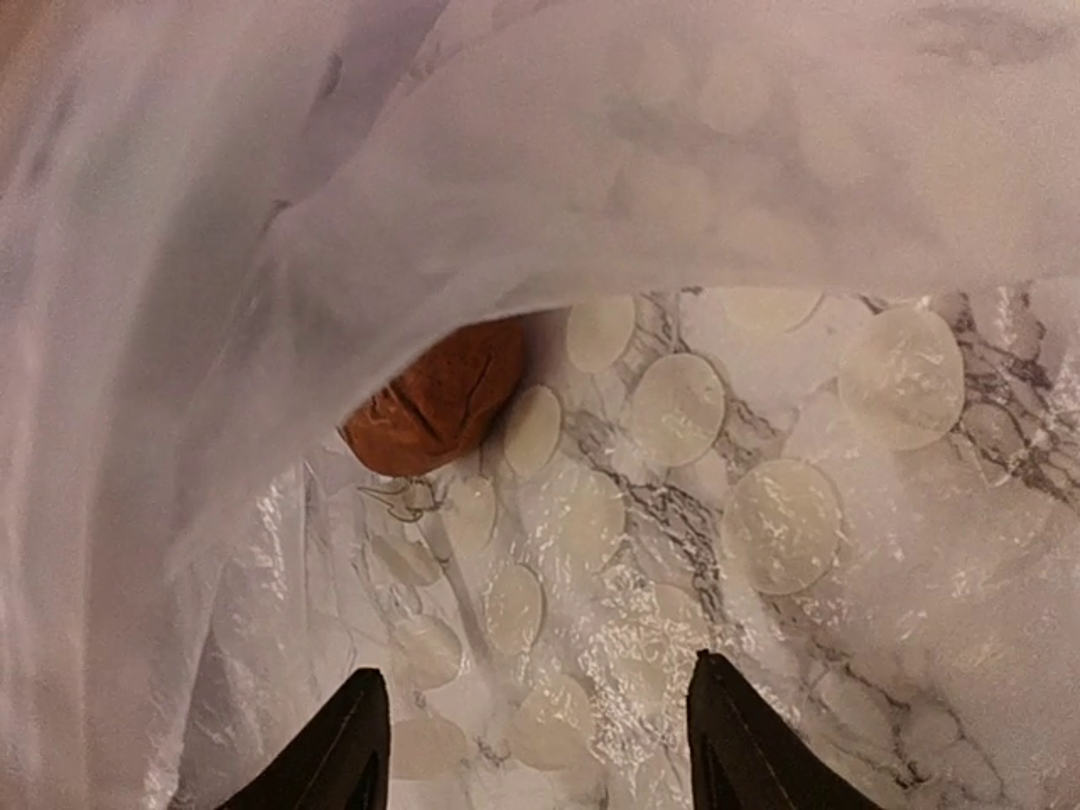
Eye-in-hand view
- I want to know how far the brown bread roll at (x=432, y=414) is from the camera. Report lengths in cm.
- 18.5 cm
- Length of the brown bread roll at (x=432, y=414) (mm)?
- 73 mm
